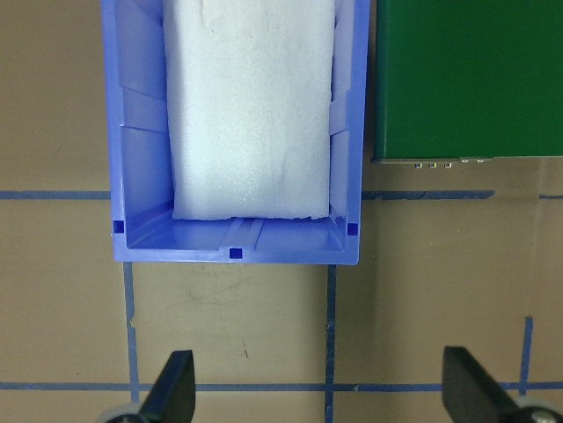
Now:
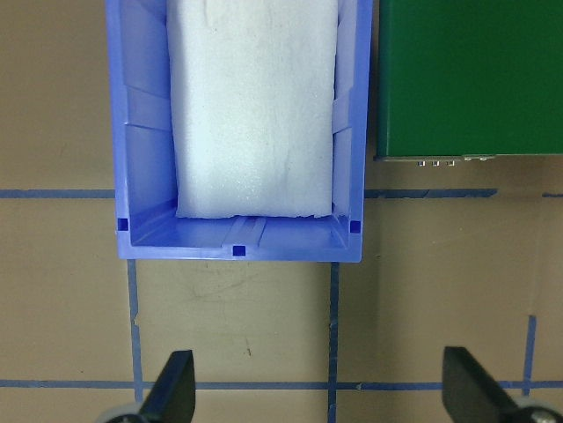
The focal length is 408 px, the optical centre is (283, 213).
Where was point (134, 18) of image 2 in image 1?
[130, 19]
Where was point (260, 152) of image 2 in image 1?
[257, 153]
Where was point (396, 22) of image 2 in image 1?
[393, 24]
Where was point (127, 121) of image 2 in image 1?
[122, 122]
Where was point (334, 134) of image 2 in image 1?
[331, 136]
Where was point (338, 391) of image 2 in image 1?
[335, 393]
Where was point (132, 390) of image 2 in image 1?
[128, 393]
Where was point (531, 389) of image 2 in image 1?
[528, 391]
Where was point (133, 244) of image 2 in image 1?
[129, 247]
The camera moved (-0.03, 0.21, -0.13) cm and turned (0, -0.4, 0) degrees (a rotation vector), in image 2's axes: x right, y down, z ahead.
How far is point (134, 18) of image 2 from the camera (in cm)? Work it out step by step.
Match in image 1: (130, 19)
Lens distortion: small
With the camera's turn undone = (130, 19) rotated by (0, 0.4, 0) degrees = (133, 20)
Shift in y = 20 - 18 = 2 px, too small to triangulate
Estimated depth: about 33.7 cm
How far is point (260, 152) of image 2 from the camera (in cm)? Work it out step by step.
Match in image 1: (257, 153)
Lens distortion: small
With the camera's turn undone = (257, 153) rotated by (0, 0.4, 0) degrees = (260, 153)
Shift in y = 153 - 152 = 1 px, too small to triangulate
Estimated depth: about 42.6 cm
